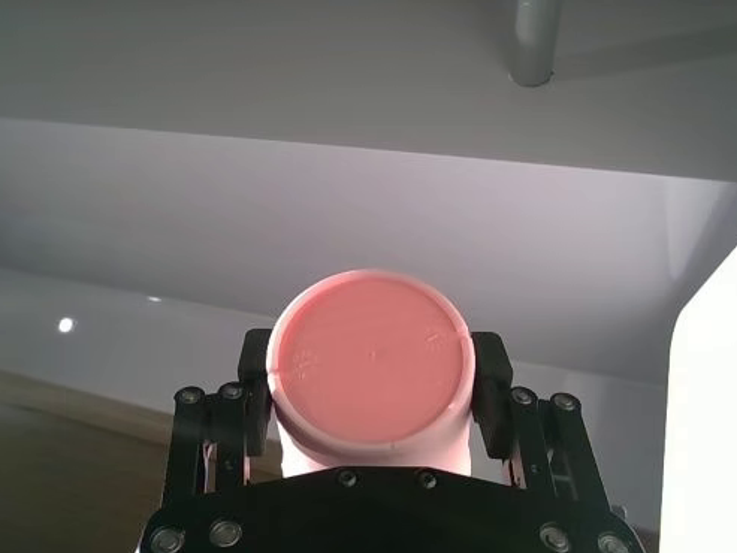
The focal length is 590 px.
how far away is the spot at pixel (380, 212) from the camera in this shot It's roughly 792mm from the lens.
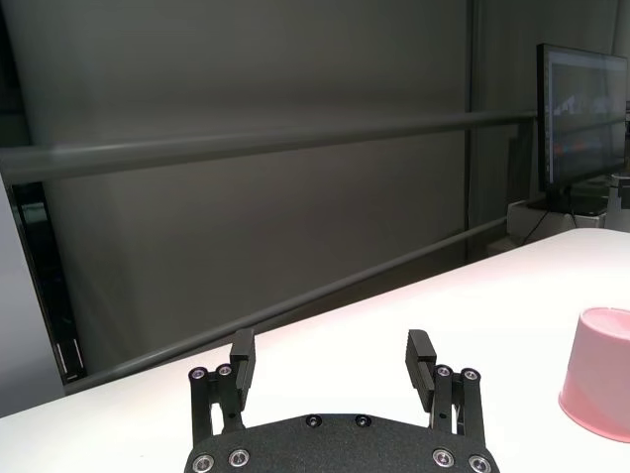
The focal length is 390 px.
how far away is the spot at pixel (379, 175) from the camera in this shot It's roughly 1215mm from the lens.
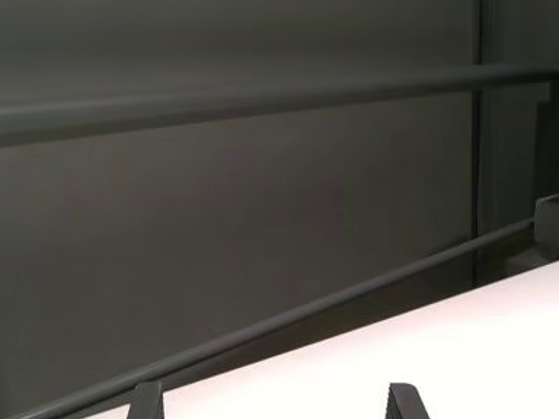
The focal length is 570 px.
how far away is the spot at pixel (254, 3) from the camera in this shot It's roughly 1042mm from the lens.
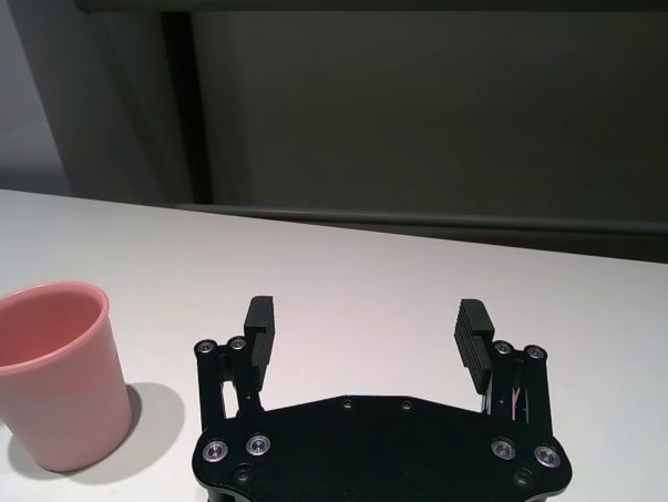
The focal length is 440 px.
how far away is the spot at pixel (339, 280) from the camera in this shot It's roughly 391mm from the lens.
